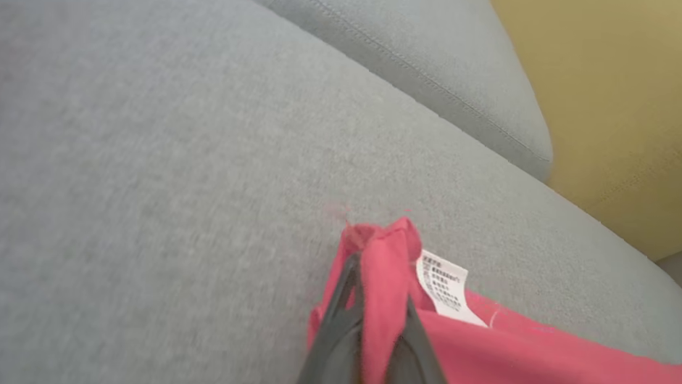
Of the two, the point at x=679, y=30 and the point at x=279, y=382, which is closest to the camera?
the point at x=279, y=382
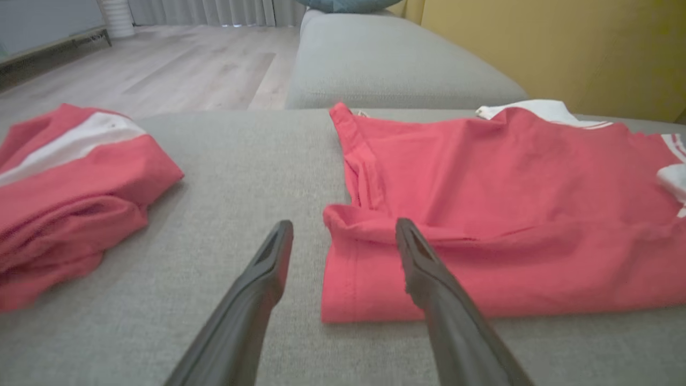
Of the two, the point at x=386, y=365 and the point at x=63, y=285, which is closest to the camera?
the point at x=386, y=365
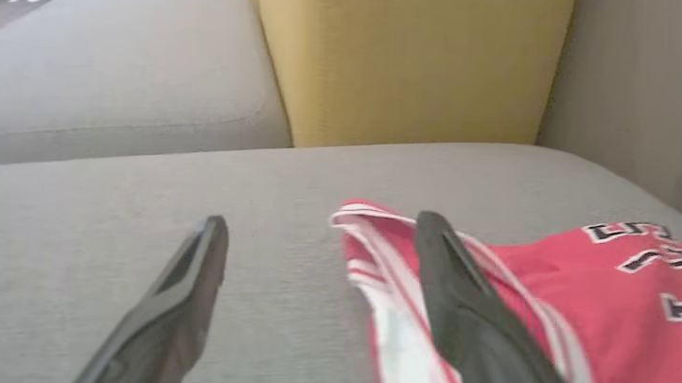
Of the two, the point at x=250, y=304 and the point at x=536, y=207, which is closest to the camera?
the point at x=250, y=304
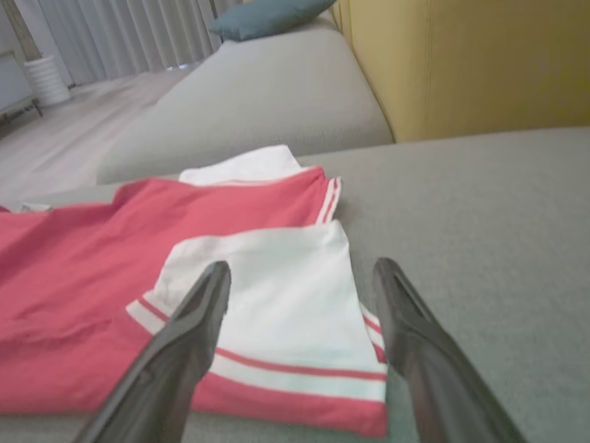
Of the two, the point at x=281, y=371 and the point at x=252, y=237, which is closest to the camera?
the point at x=281, y=371
